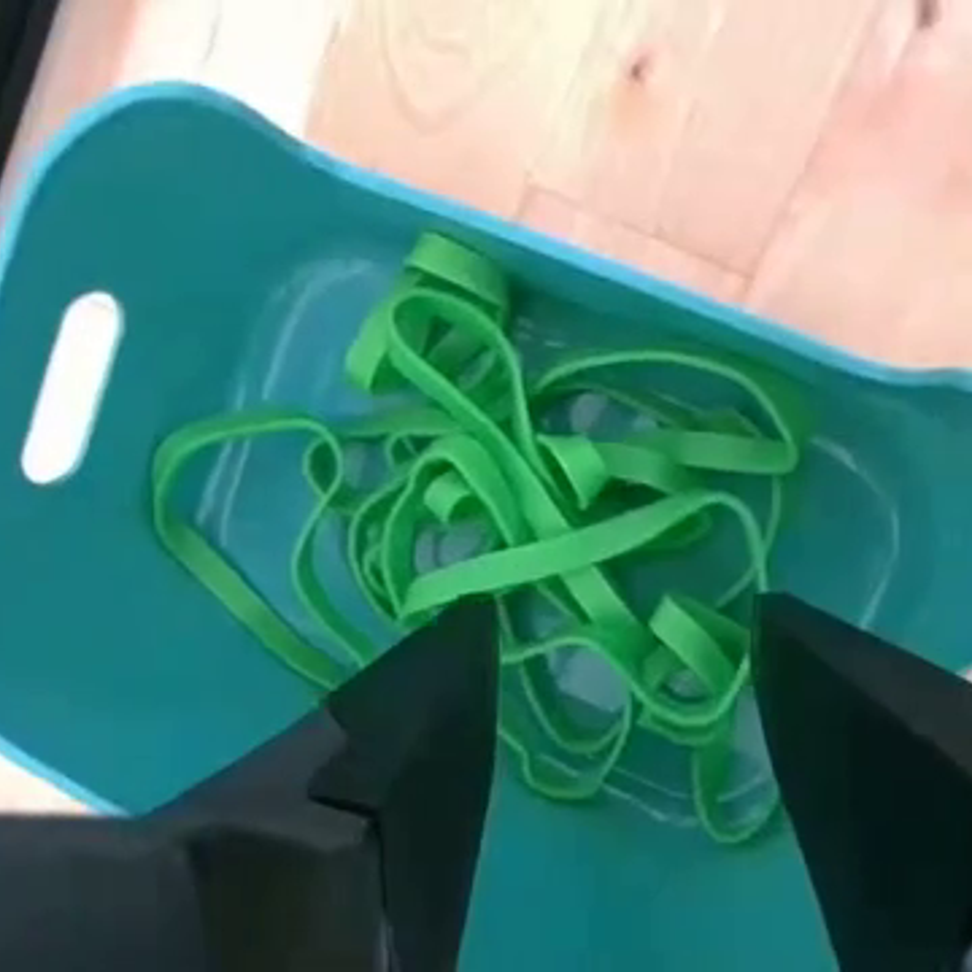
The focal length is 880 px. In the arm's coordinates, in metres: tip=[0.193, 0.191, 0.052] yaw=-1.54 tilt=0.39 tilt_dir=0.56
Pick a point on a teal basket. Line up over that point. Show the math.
Teal basket: pixel (4, 649)
Spot straight below the gripper: (660, 603)
Gap right in the picture ≈ -0.102 m
Gap up in the picture ≈ -0.006 m
Picture right, in the arm's axes = (cos(yaw), sin(yaw)) = (cos(-1.54), sin(-1.54)) = (0.031, -1.000)
Picture up, in the arm's axes = (-sin(yaw), cos(yaw)) = (1.000, 0.031)
Move = gap right · picture right + gap up · picture up = -0.102 · (0.031, -1.000) + (-0.006) · (1.000, 0.031) = (-0.009, 0.102) m
Goal = tip + move = (0.193, 0.191) + (-0.009, 0.102) = (0.184, 0.293) m
Distance to move = √((-0.009)² + 0.102²) = 0.102 m
Lined up to begin with (within 0.02 m)? 0.102 ≥ 0.02, so no
